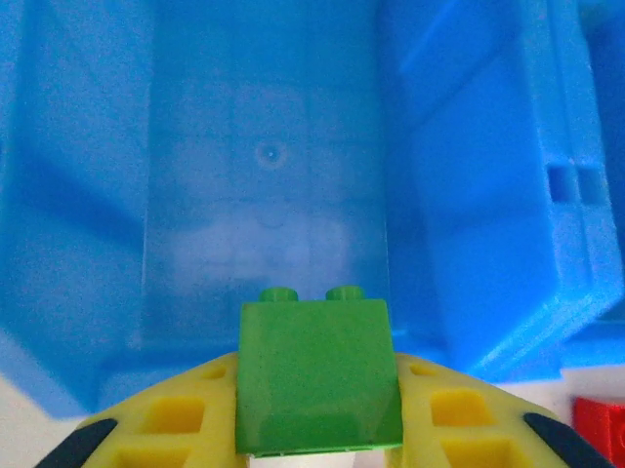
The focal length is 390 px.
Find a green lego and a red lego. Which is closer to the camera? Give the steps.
Green lego: at (317, 387), depth ≈ 7.5 cm
Red lego: at (598, 416), depth ≈ 19.8 cm
Comparison: 7.5 < 19.8
Closer: green lego
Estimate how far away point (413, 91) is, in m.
0.189
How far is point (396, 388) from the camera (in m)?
0.074
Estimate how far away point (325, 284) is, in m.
0.199
